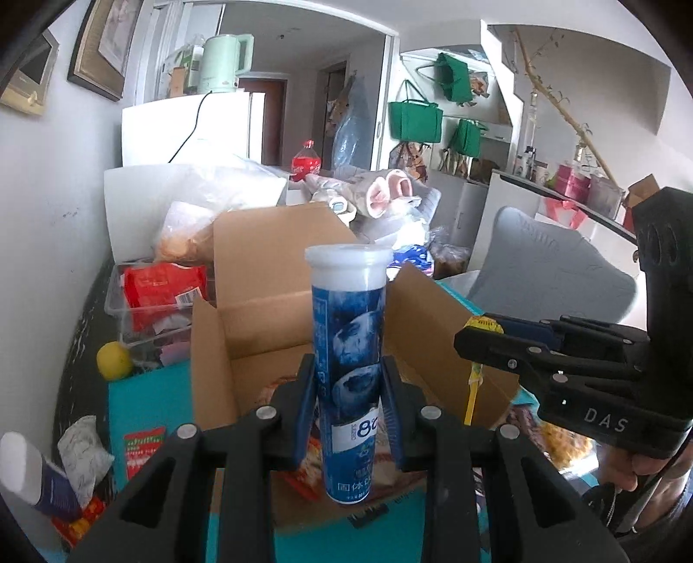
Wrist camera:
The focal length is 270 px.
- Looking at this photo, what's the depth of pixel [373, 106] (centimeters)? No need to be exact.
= 164
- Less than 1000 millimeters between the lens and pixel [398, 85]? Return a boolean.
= false
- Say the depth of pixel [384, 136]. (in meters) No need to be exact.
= 1.71
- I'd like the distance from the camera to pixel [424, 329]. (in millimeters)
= 319
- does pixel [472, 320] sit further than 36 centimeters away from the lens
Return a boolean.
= false
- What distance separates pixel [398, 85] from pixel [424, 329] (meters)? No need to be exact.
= 2.04
